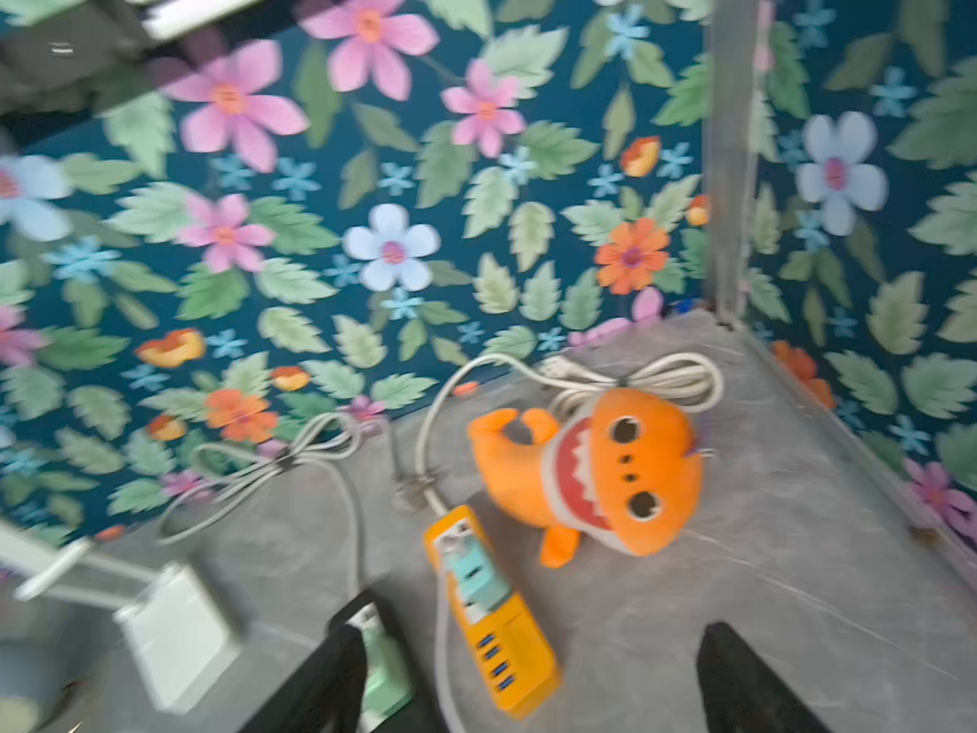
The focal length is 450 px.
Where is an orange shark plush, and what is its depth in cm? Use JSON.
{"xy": [607, 476], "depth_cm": 32.5}
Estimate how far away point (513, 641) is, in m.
0.327
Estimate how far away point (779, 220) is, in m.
0.432
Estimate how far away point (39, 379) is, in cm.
45.4
